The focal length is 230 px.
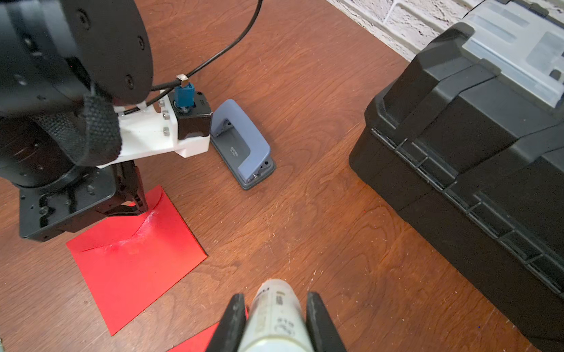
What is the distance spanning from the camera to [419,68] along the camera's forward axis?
0.202 meters

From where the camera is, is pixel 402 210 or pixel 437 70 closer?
pixel 437 70

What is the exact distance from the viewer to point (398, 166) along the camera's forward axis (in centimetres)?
26.2

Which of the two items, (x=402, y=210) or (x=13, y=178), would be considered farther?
(x=402, y=210)

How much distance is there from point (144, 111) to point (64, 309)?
0.683ft

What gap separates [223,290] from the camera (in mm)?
249

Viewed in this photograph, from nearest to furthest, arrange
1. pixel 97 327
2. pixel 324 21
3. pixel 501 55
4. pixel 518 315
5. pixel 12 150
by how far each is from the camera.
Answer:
pixel 12 150 < pixel 501 55 < pixel 97 327 < pixel 518 315 < pixel 324 21

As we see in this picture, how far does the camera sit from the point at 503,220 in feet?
0.681

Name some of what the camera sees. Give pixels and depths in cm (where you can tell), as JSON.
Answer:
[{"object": "grey-blue hole punch", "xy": [241, 147]}, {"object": "black toolbox", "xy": [492, 154], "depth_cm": 19.1}, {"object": "glue stick", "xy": [276, 316], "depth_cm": 6.7}, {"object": "red envelope", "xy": [133, 260], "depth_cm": 24.8}]

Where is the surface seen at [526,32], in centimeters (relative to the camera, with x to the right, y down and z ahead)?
(22.4, -12.2, 21.4)

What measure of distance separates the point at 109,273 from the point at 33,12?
242 mm

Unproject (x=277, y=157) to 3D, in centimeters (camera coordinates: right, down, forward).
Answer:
(-0.8, -2.6, 33.7)

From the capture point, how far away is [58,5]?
0.258 ft

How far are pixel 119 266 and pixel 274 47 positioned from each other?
415mm

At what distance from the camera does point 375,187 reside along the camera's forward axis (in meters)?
0.324

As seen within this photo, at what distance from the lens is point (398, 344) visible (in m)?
0.252

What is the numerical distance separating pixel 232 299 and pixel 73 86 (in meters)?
0.102

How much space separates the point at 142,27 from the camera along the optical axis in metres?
0.123
